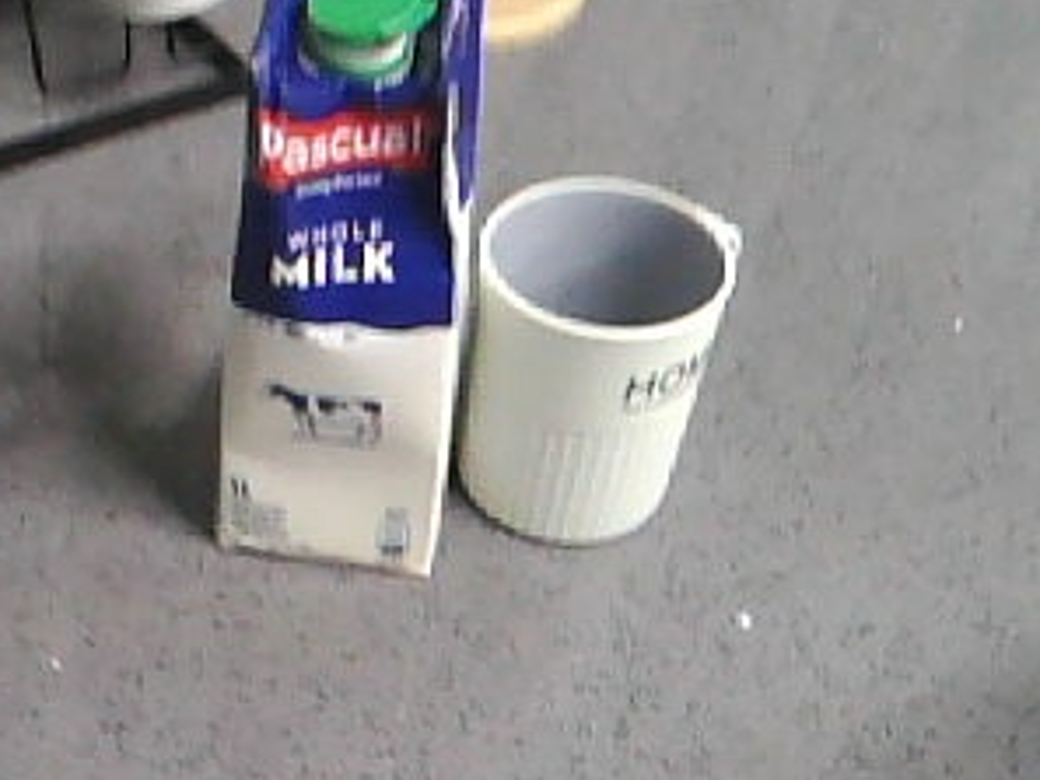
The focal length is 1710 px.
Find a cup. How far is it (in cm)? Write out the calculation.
Location: (607, 274)
Edge pixels: (518, 529), (633, 184)
Span in the image = √((633 − 518)² + (529 − 184)²) = 364 px
Physical span ≈ 12.3 cm
Depth = focal length × physical span / span in the image = 1710 × 12.3 / 364 = 57.8 cm
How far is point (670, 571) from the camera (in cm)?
59.2
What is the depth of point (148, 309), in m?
0.675
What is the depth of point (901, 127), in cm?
77.1
